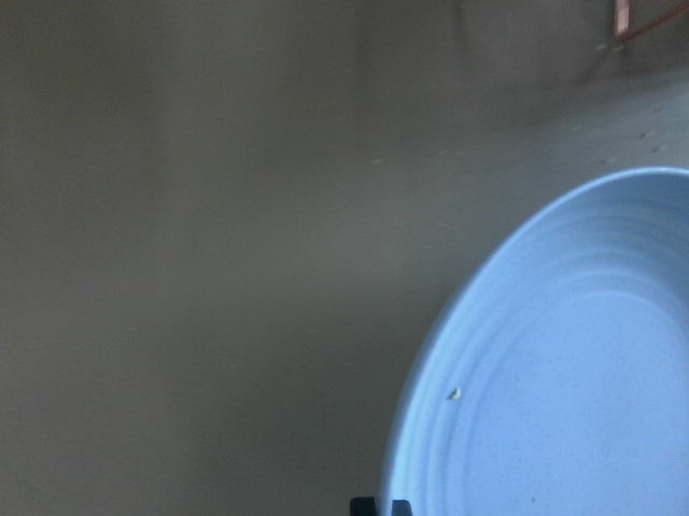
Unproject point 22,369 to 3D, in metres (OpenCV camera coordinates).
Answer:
(-0.128, 0.043, 0.198)

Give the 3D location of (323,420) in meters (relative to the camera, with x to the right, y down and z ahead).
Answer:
(-0.009, 0.069, 0.216)

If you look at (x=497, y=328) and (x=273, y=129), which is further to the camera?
(x=273, y=129)

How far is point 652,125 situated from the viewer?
0.783ft

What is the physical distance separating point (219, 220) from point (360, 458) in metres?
0.119

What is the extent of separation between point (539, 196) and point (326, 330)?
11.5cm

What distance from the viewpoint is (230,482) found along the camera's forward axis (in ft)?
0.689

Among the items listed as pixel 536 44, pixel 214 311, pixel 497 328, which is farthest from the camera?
pixel 536 44

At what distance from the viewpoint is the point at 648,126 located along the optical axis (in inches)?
9.38

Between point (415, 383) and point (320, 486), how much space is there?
0.253ft

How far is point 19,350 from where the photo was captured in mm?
197

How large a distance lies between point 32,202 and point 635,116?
26.8 centimetres

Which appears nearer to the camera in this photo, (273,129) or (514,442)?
(514,442)

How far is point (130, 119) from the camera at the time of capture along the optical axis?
7.98 inches

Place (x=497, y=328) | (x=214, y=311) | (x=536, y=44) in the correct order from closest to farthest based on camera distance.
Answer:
1. (x=497, y=328)
2. (x=214, y=311)
3. (x=536, y=44)

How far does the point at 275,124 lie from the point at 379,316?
0.306 ft

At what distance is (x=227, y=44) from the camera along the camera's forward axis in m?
0.208

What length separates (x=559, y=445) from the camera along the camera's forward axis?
0.197m

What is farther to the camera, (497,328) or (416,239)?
(416,239)

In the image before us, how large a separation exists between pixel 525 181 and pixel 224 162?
134mm

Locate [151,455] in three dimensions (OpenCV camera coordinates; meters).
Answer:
(-0.079, 0.080, 0.205)

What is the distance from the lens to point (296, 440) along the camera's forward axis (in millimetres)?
214

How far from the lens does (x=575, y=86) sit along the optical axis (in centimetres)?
23.2
